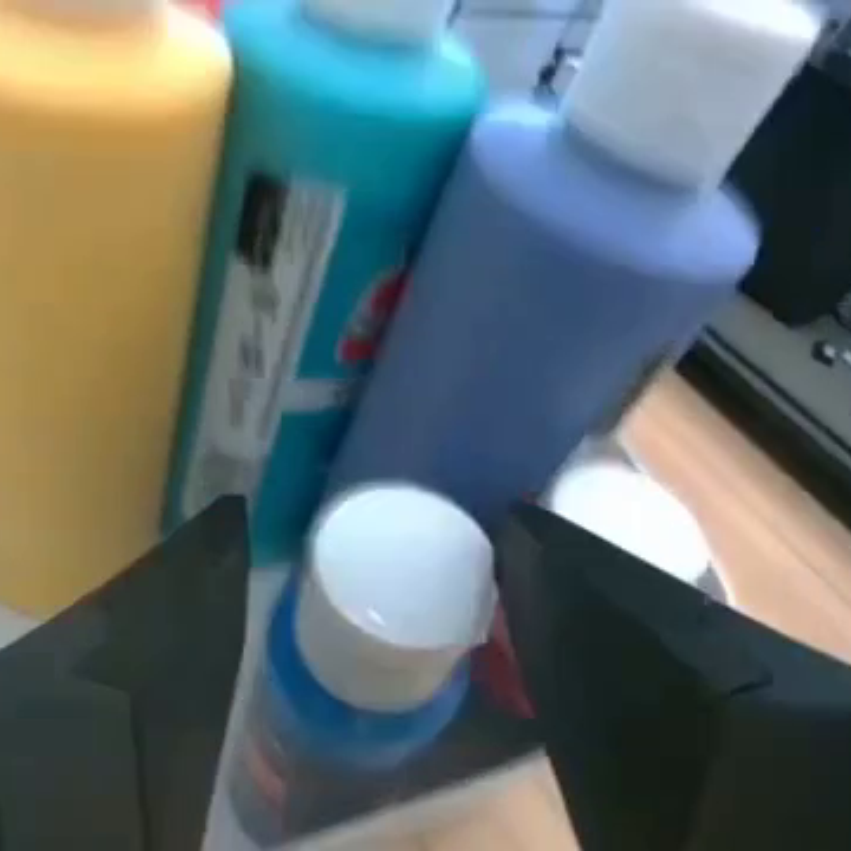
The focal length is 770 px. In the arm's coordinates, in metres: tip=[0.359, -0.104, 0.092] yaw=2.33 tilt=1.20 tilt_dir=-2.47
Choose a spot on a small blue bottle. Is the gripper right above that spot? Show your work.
Small blue bottle: pixel (367, 637)
Spot straight below the gripper: (387, 560)
Gap right in the image ≈ -0.003 m
Gap up in the image ≈ -0.012 m
Image right, in the arm's axes = (cos(yaw), sin(yaw)) = (cos(2.33), sin(2.33)) = (-0.688, 0.725)
Image up, in the arm's axes = (-sin(yaw), cos(yaw)) = (-0.725, -0.688)
Move = gap right * image right + gap up * image up = -0.003 * (-0.688, 0.725) + (-0.012) * (-0.725, -0.688) = (0.011, 0.006) m
Goal = tip + move = (0.359, -0.104) + (0.011, 0.006) = (0.370, -0.098) m
Length of the move = sqrt(0.011^2 + 0.006^2) = 0.013 m
Lined up (within 0.02 m)? 0.013 < 0.02, so yes
